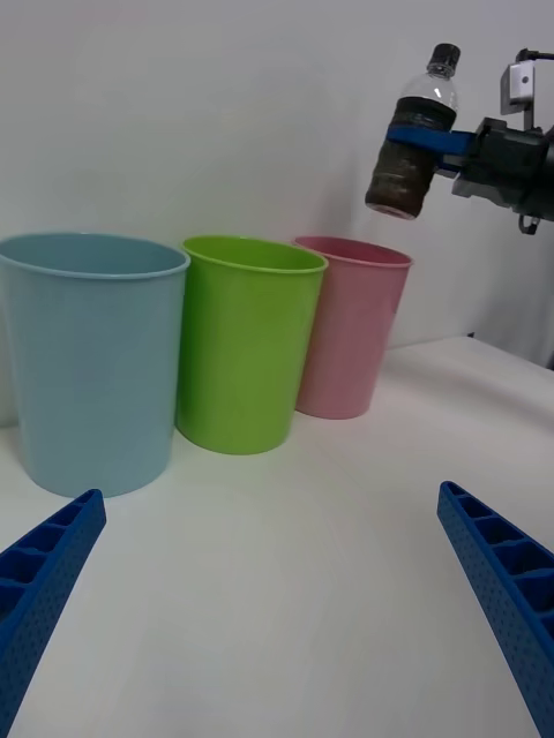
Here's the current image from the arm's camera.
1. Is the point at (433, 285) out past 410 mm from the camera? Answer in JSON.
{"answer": true}
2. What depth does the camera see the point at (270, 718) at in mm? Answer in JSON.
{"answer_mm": 265}
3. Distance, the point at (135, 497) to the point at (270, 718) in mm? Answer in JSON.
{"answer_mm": 222}
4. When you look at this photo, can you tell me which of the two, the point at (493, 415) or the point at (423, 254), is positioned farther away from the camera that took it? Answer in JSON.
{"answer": "point at (423, 254)"}
